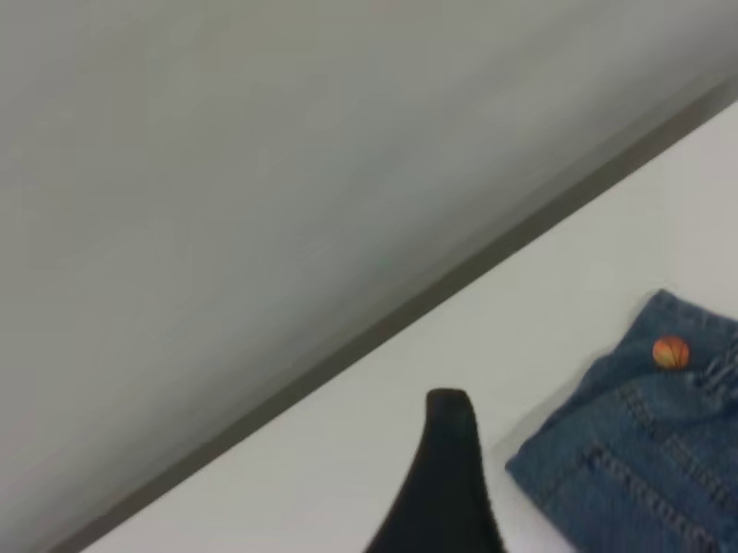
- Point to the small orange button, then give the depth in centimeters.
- [670, 351], 57.6 cm
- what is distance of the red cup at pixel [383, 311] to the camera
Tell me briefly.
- I don't see a red cup.
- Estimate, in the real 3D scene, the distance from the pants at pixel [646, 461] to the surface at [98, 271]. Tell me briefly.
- Between the pants at pixel [646, 461] and the surface at [98, 271], the distance is 42.3 cm.
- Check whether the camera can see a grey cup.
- No.
